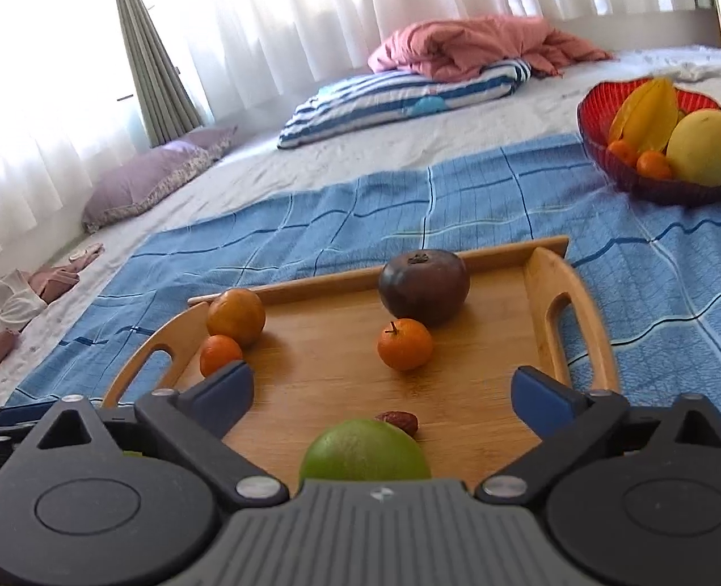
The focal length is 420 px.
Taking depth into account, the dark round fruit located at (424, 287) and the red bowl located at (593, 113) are 335 millimetres apart.
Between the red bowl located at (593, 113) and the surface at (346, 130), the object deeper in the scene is the surface at (346, 130).
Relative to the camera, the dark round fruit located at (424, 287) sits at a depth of 285 millimetres.
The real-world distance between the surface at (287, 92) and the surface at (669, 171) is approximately 1542 millimetres.
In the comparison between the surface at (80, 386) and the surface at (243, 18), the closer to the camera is the surface at (80, 386).
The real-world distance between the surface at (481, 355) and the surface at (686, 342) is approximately 135 millimetres.
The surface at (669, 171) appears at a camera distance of 321 millimetres.
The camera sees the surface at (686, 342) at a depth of 200 millimetres.
